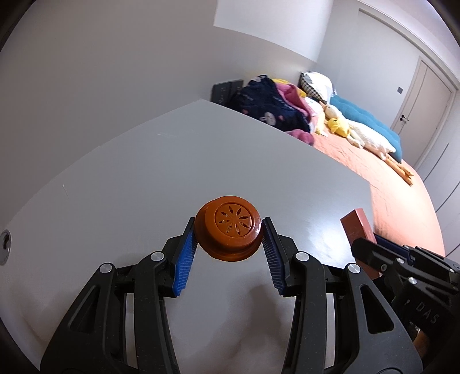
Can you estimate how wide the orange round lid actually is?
4.1 cm

